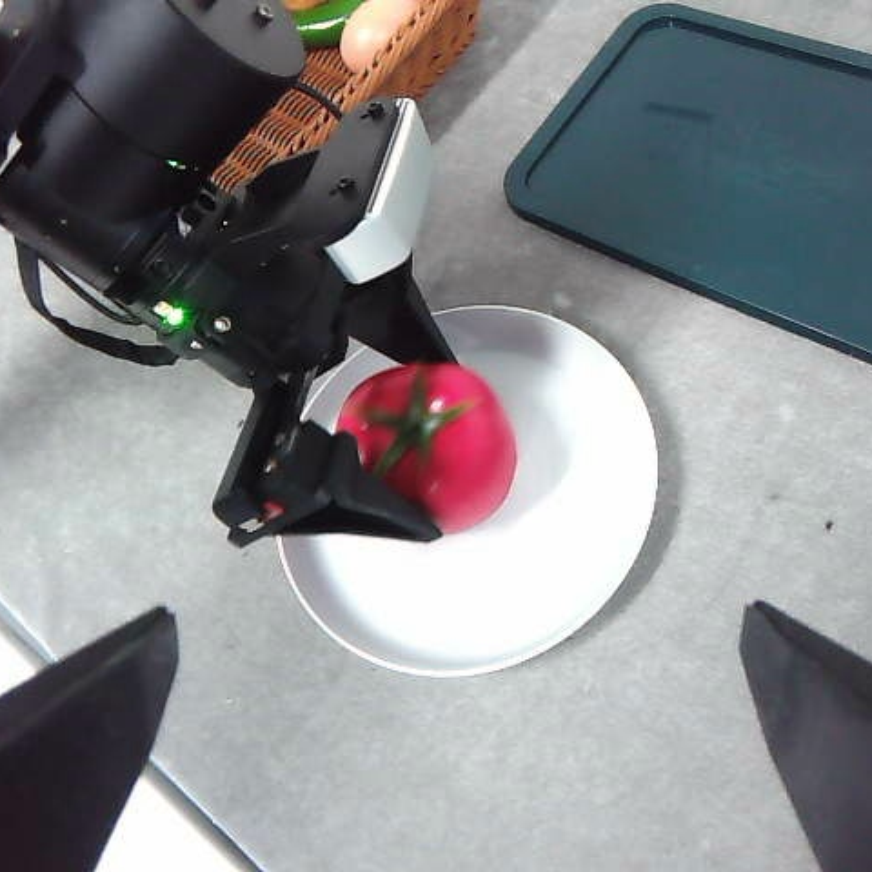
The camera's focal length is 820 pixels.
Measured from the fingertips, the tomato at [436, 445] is 217 mm away.
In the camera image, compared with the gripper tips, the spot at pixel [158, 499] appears higher.
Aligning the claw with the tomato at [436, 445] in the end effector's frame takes 10 mm to the left and 55 mm down.
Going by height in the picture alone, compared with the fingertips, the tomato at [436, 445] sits higher.
